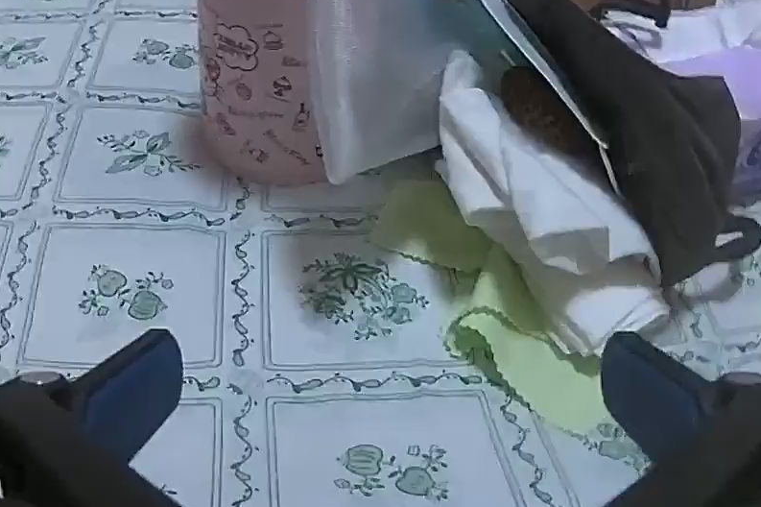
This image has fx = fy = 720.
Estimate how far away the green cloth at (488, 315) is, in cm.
30.2
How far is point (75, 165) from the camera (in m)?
0.326
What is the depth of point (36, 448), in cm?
7.2
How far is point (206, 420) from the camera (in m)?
0.244
